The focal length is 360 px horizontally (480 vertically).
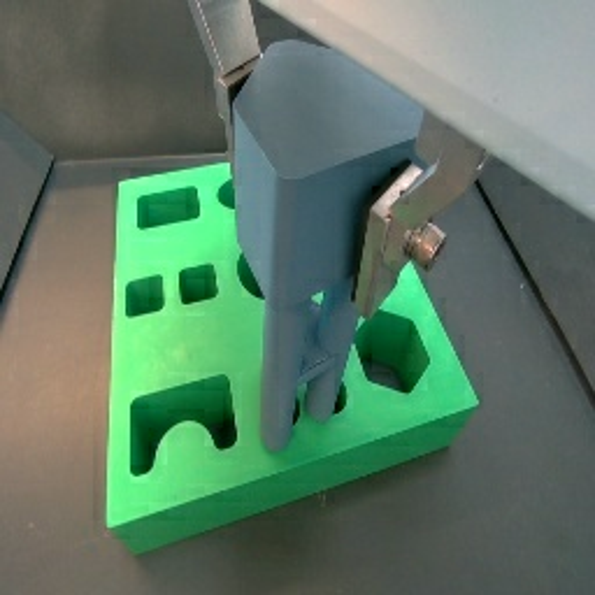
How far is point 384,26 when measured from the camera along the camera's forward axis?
0.236 ft

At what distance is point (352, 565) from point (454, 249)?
0.836ft

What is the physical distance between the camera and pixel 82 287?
0.33 m

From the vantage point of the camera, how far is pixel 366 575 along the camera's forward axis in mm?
227

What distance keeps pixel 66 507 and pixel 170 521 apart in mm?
86

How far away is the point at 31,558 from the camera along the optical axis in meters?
0.22

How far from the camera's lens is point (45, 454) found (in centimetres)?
25.5

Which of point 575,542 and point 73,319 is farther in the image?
point 73,319

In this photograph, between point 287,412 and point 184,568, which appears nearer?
point 287,412

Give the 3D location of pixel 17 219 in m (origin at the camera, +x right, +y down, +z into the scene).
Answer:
(-0.270, -0.058, 0.355)

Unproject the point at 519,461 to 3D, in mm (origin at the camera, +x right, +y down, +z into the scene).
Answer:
(170, 91, 267)

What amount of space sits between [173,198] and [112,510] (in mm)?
206

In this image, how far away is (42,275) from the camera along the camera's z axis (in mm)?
335

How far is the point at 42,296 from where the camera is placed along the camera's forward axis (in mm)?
323

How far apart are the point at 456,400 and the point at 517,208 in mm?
231

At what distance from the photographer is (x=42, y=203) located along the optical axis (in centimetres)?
38.4

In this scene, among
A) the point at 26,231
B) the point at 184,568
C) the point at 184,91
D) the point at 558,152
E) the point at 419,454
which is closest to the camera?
the point at 558,152

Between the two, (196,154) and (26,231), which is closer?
(26,231)

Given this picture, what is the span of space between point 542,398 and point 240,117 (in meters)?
0.30

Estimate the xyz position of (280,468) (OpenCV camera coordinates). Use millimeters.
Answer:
(-6, 74, 209)

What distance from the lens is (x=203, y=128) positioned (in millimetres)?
425

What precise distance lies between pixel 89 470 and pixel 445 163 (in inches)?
10.50

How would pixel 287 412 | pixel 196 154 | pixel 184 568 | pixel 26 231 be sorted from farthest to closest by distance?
1. pixel 196 154
2. pixel 26 231
3. pixel 184 568
4. pixel 287 412
